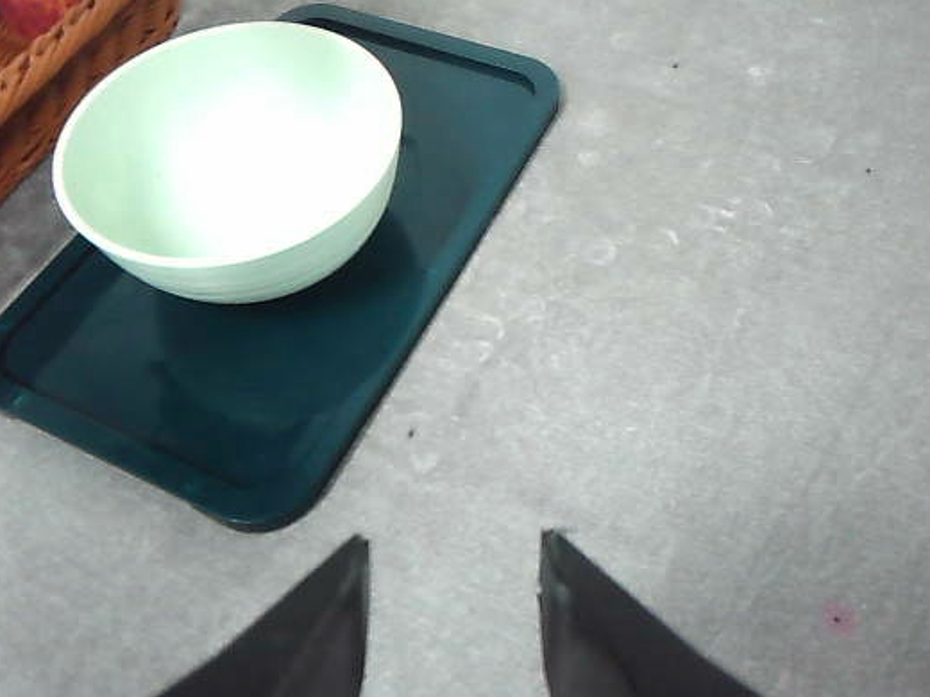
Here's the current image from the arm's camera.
Operator: With the camera held level facing north, which way from centre lies the green bowl near (228, 163), west or east?
Robot: west
Operator: If the photo were rotated a quarter turn clockwise, would the tray near (231, 404) end up nearer the bottom or top?
Robot: top
